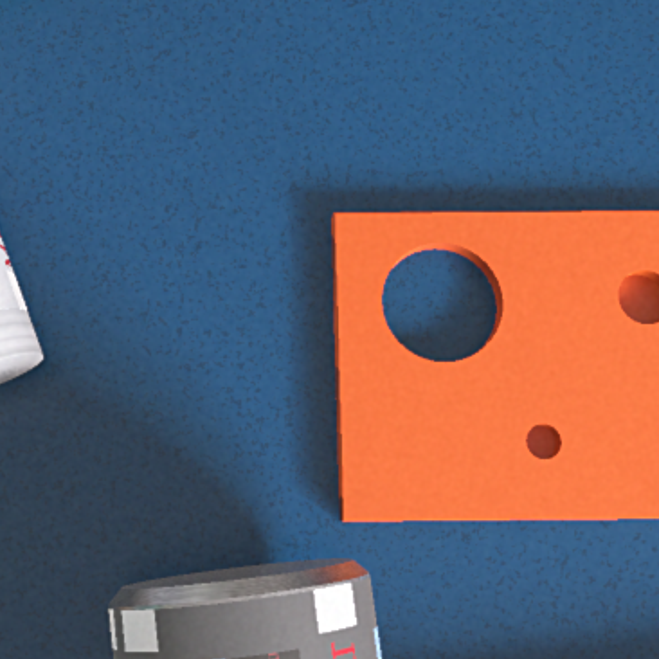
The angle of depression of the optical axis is 80 deg.
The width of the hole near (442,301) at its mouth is 3.9 centimetres.
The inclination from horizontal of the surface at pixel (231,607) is 6 deg.
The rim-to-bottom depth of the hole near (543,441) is 0.7 centimetres.
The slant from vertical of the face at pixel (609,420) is 90 deg.
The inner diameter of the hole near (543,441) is 1.1 centimetres.
